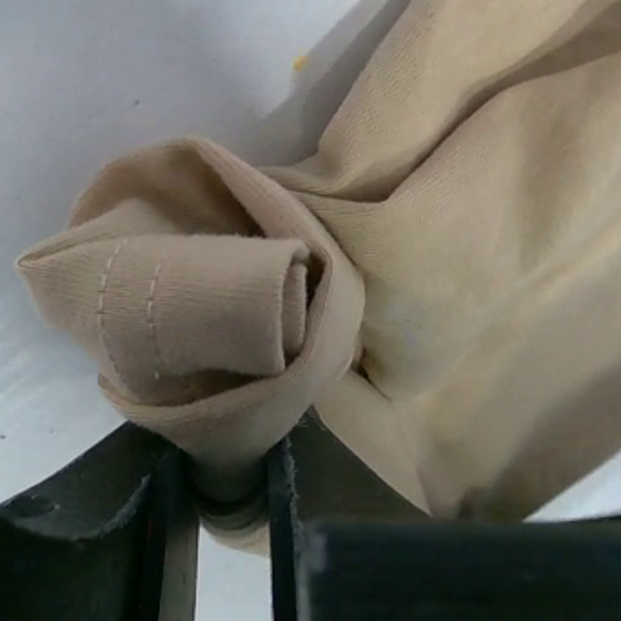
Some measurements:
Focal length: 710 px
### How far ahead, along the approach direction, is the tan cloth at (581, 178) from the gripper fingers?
3.4 cm

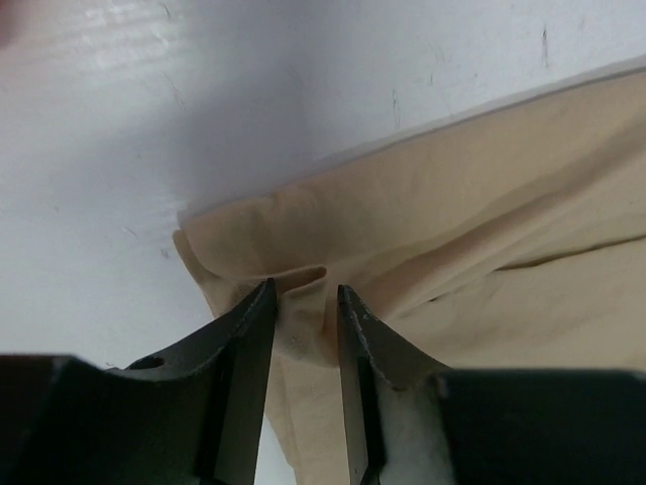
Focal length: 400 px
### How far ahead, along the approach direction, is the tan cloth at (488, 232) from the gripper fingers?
4.3 cm

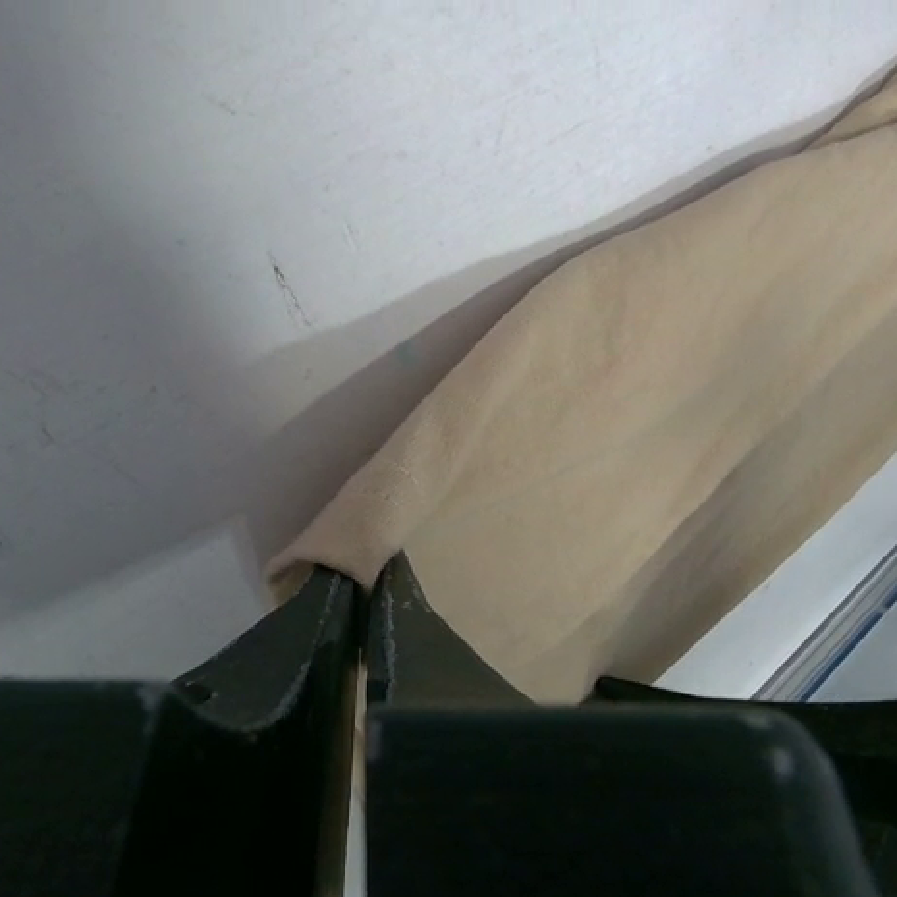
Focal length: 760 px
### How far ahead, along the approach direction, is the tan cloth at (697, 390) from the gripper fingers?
9.0 cm

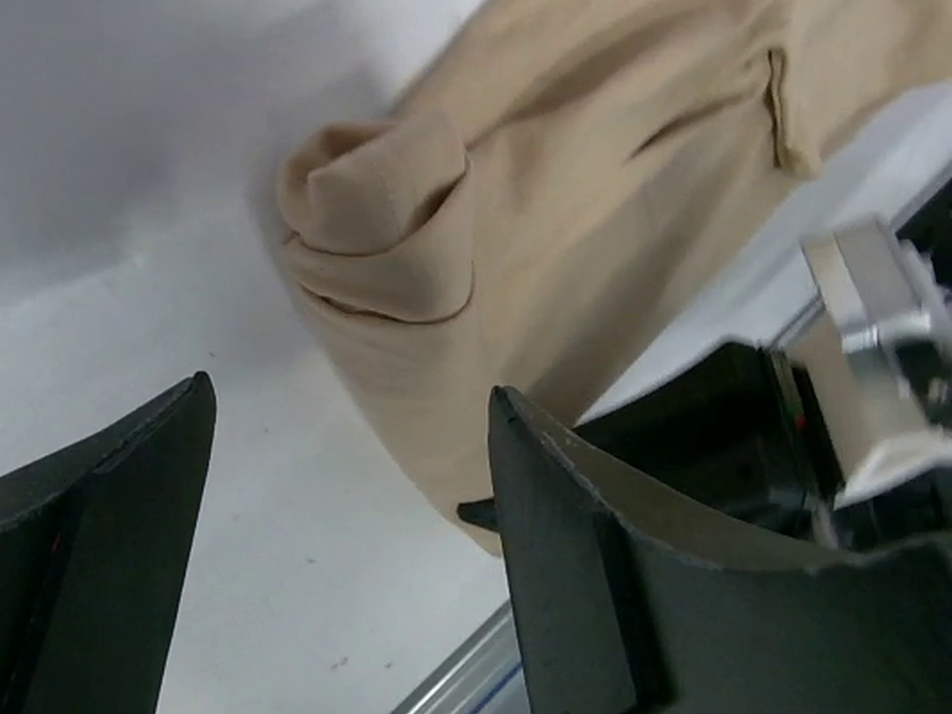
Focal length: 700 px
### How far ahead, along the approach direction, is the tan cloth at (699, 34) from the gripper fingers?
15.3 cm

